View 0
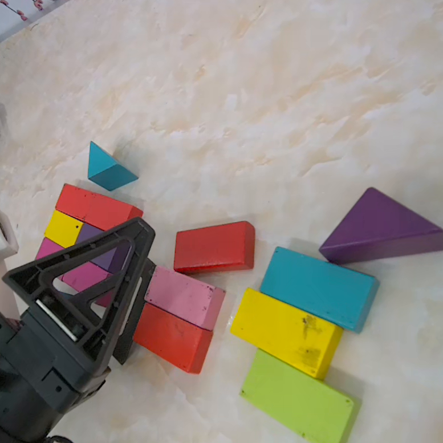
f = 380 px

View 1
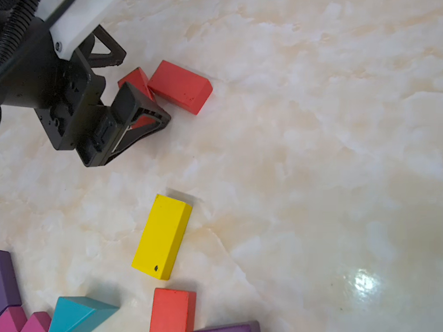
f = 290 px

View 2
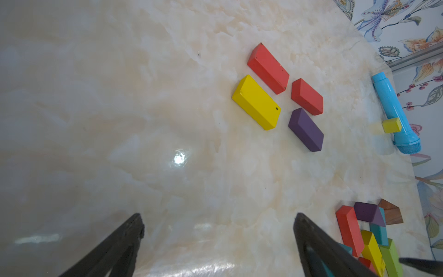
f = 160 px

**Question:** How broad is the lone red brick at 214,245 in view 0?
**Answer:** Something like 3.2cm.

